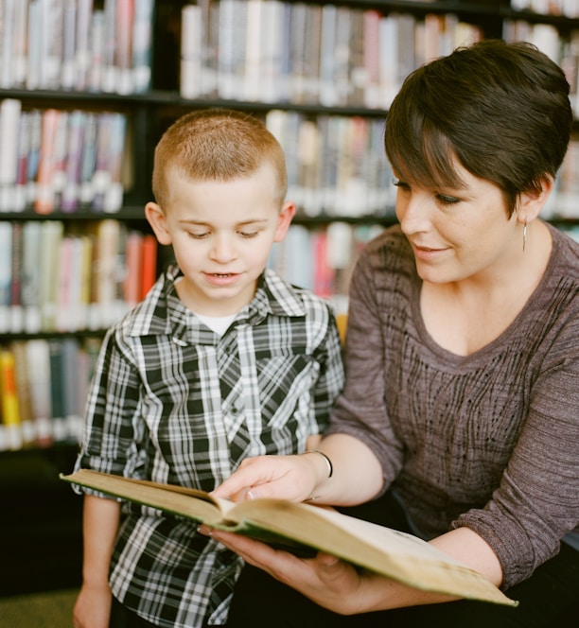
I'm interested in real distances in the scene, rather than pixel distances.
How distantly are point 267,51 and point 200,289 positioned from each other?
1.20 metres

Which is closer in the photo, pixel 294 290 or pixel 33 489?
pixel 294 290

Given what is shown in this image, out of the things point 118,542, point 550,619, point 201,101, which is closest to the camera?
point 550,619

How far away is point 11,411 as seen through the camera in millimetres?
2020

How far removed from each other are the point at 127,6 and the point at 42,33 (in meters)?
0.24

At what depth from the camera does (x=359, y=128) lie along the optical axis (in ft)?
7.39

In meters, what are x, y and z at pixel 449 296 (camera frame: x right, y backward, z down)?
(0.28, -1.22, -0.03)

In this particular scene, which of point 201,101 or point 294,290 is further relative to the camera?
point 201,101

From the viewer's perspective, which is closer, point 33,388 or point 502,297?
point 502,297

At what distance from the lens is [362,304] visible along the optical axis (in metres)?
1.29

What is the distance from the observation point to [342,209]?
7.48 feet

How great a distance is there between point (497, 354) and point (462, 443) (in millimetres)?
156

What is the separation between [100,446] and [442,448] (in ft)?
1.87

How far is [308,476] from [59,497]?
4.82 ft

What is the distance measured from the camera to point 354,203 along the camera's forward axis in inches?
89.8

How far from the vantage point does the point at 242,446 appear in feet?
3.73

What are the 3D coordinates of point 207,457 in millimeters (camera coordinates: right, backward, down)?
(-133, -1134, 233)

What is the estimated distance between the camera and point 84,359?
2.09m

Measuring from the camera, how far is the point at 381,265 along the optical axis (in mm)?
1278

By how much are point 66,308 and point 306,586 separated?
53.7 inches

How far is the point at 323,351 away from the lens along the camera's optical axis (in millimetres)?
1250

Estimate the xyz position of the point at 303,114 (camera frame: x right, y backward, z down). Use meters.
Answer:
(0.04, -2.23, -0.64)

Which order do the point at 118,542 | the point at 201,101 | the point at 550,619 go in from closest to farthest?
1. the point at 550,619
2. the point at 118,542
3. the point at 201,101
